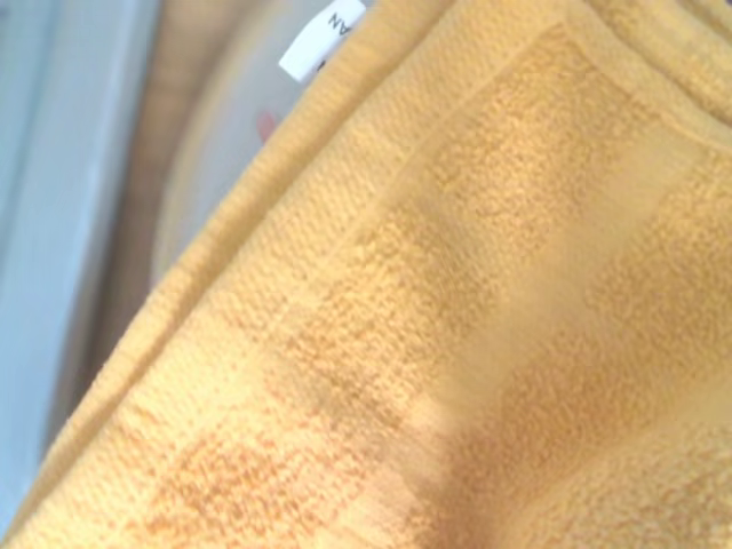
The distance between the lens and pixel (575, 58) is 178 mm.
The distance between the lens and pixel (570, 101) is 179 mm.
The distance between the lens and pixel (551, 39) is 178 mm.
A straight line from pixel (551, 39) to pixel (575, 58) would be 8 mm long.
